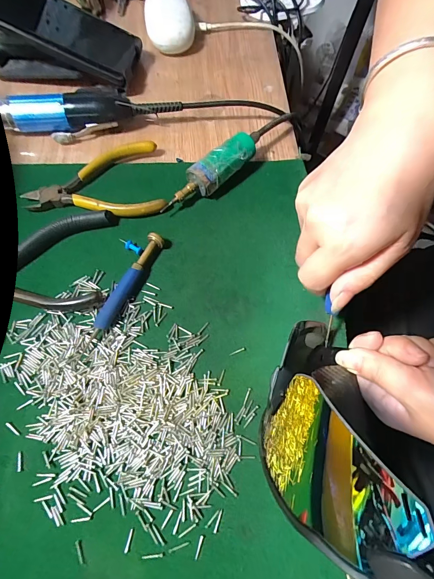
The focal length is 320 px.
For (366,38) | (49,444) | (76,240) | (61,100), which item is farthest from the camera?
(366,38)

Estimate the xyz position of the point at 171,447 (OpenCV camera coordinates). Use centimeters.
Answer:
(-3.0, 10.1, 20.6)

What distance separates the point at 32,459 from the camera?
205 mm

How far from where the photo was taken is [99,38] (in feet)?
1.218

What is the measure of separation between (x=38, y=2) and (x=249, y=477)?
49.8 centimetres

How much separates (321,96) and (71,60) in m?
1.146

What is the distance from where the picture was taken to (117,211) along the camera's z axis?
10.83 inches

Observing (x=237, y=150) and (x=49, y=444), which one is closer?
(x=49, y=444)

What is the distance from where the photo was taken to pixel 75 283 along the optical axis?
0.254 meters

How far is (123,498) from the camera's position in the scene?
7.74 inches

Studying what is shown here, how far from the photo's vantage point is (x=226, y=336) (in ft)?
0.791

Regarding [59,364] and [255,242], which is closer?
[59,364]

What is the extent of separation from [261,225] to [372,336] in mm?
128

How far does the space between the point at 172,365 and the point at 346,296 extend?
126 mm

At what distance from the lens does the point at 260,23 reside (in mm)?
410

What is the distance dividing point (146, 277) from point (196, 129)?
175 mm

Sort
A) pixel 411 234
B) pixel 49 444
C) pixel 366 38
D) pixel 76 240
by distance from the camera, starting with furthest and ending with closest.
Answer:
pixel 366 38
pixel 76 240
pixel 49 444
pixel 411 234

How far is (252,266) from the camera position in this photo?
266 millimetres

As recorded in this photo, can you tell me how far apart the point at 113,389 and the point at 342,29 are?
1.368m

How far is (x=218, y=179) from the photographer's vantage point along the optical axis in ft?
0.913

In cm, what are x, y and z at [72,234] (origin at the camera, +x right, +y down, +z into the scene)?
(-12.2, -4.7, 27.1)

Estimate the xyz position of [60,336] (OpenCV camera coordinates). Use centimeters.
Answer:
(-11.5, 3.4, 23.6)

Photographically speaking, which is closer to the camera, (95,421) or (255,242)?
(95,421)
